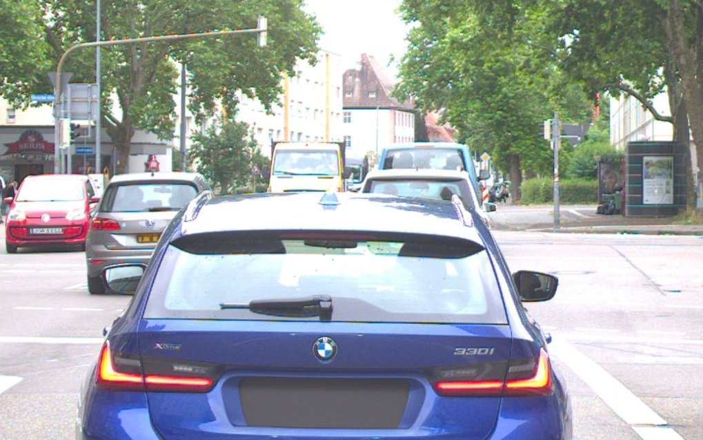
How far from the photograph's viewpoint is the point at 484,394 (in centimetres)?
777

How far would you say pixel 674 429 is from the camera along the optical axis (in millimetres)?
14547

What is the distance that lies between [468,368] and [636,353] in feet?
44.9

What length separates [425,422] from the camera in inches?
309

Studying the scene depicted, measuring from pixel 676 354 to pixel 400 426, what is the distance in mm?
13662

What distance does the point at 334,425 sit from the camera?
7.86 metres

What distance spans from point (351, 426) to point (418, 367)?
12.0 inches

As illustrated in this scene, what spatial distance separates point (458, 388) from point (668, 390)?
31.5 feet

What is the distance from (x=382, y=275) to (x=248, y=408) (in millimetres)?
621

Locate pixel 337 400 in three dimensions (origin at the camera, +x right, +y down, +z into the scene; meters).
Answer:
(-0.05, 0.60, 7.89)

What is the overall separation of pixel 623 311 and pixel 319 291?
1893 cm

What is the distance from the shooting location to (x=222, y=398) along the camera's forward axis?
782 cm

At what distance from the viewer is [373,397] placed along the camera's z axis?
25.6 feet

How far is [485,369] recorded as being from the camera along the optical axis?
778 centimetres

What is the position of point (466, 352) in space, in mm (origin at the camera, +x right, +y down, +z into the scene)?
(379, 433, 7782)

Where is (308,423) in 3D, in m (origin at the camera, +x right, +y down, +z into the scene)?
(-0.14, 0.66, 7.79)

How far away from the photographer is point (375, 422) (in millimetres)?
7796

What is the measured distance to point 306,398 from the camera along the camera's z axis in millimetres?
7804
